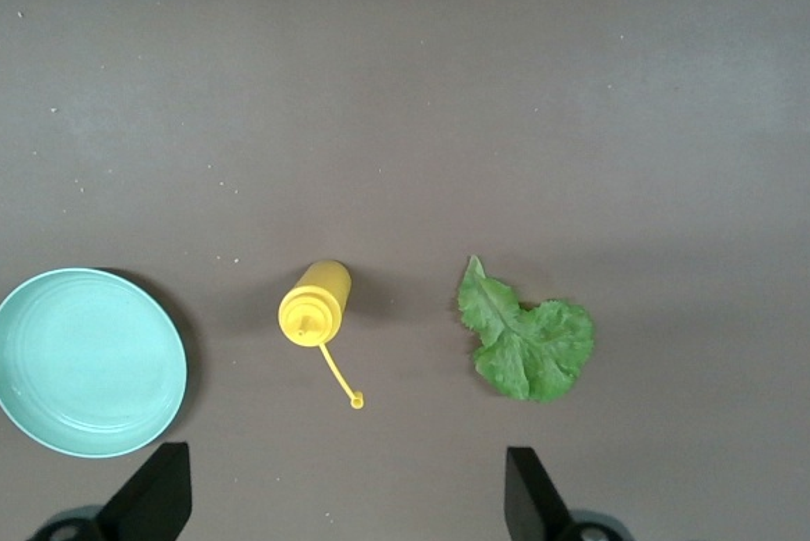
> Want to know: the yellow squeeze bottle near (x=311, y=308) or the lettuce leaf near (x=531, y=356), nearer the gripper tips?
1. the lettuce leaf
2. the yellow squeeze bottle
2
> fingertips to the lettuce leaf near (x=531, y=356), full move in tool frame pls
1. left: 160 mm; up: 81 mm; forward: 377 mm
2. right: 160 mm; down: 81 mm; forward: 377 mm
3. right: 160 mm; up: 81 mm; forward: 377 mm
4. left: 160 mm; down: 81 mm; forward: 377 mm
2
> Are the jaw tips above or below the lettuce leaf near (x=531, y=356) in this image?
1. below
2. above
1
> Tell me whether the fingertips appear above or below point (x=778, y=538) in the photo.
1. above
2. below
1
